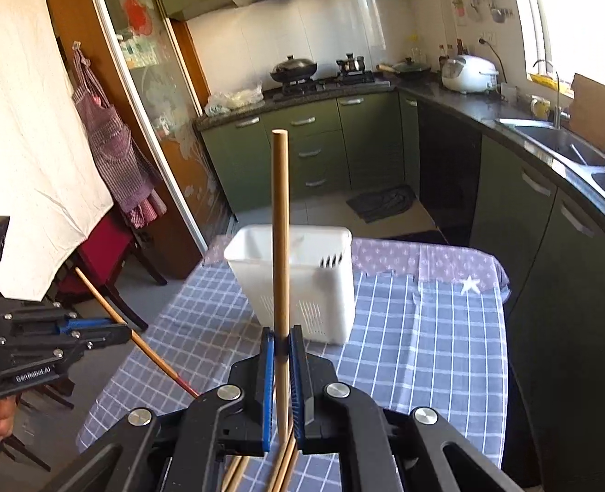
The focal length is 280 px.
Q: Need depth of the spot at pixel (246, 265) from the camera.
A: 0.32 m.
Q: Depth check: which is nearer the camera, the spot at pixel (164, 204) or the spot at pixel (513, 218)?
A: The spot at pixel (513, 218).
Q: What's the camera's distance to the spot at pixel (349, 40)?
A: 1.72 m.
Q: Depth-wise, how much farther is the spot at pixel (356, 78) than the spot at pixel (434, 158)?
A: 0.33 m.
